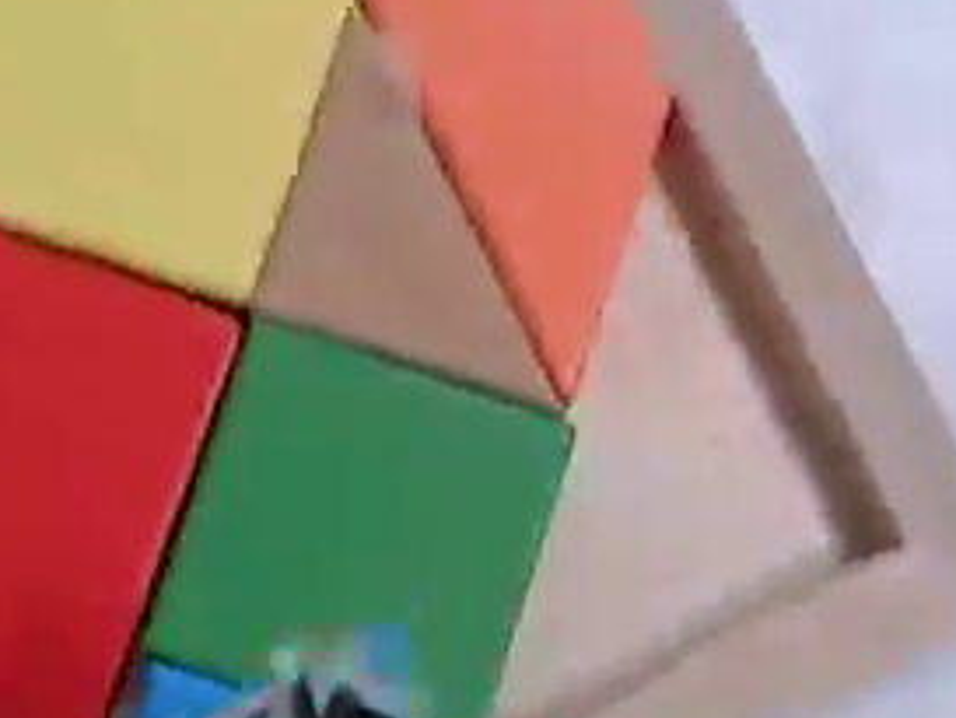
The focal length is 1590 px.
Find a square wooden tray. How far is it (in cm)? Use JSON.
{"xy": [936, 562], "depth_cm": 15.9}
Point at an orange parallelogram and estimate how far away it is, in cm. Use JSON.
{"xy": [516, 19], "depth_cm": 16.1}
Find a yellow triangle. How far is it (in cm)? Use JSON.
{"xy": [78, 40], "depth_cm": 15.7}
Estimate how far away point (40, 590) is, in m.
0.153
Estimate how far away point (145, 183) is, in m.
0.156
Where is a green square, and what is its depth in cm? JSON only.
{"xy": [358, 513], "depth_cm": 15.5}
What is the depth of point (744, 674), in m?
0.158
